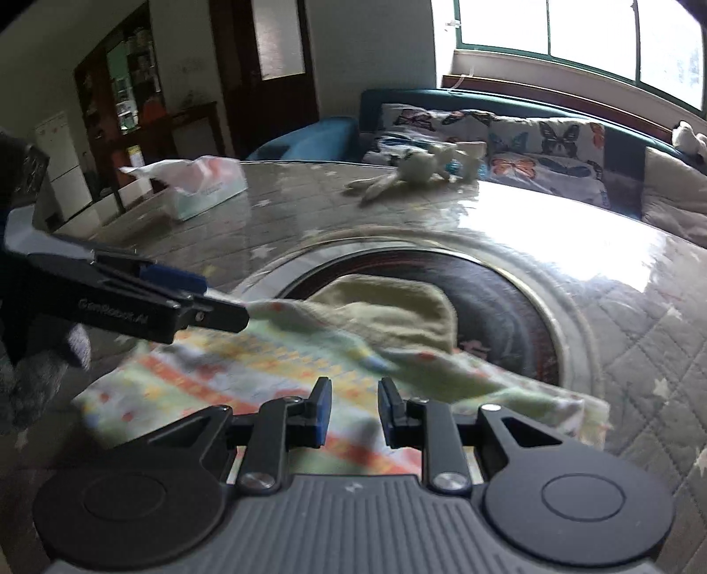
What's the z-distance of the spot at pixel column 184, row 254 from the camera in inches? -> The spot at pixel column 184, row 254 sits 13.8 in from the camera.
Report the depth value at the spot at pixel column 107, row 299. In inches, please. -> In this image, the depth of the spot at pixel column 107, row 299 is roughly 4.5 in.
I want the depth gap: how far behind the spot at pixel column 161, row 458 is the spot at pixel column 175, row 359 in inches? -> Relative to the spot at pixel column 161, row 458, the spot at pixel column 175, row 359 is further back by 5.9 in.
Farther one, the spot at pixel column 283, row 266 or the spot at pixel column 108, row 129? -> Between the spot at pixel column 283, row 266 and the spot at pixel column 108, row 129, the greater distance from the camera belongs to the spot at pixel column 108, row 129.
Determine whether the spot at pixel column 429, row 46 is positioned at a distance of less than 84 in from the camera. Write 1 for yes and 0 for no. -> 1
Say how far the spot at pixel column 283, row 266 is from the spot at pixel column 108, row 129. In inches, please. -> The real-world distance between the spot at pixel column 283, row 266 and the spot at pixel column 108, row 129 is approximately 181.9 in.
